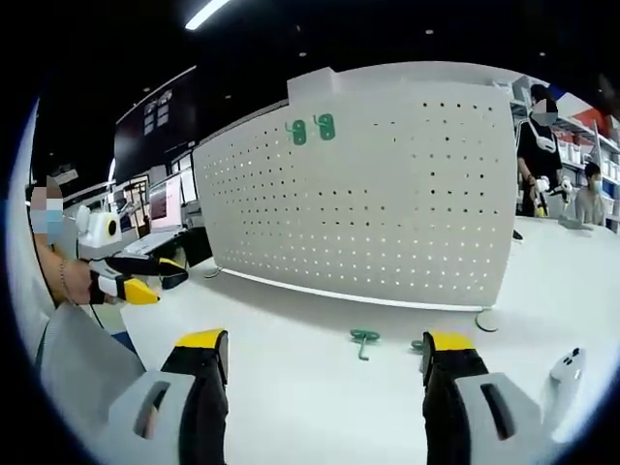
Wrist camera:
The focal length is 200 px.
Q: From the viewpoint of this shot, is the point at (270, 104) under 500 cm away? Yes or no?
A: yes
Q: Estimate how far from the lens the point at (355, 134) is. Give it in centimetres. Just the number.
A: 28.0
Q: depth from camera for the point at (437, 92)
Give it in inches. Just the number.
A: 7.9
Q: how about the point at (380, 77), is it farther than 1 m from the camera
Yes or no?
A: yes
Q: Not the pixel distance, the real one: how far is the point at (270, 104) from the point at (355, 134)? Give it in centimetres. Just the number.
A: 390.4
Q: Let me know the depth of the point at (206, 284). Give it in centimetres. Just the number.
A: 50.3
